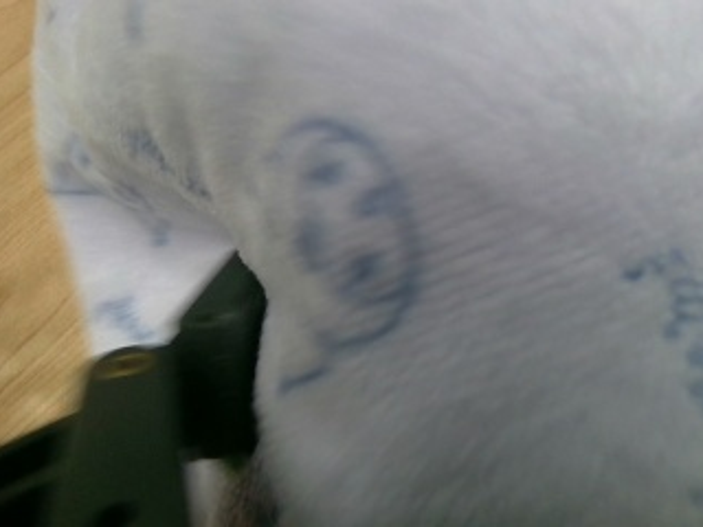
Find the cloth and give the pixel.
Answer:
(488,275)

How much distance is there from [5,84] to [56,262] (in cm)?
5.5

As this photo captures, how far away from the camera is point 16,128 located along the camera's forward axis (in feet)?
0.477

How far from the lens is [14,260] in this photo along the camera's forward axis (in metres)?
0.143

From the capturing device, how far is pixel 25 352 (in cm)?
14.1

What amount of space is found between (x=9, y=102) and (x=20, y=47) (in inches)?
0.67

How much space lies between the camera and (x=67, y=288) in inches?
5.60

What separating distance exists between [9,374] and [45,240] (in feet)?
0.128

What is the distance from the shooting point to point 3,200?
14.4cm

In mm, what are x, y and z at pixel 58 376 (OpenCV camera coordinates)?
(-83, 32, 141)

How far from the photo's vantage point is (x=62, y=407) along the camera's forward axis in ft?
0.459

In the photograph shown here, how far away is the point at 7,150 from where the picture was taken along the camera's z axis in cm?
14.5

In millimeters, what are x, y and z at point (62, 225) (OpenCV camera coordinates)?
(-81, -11, 140)

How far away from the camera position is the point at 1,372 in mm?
140
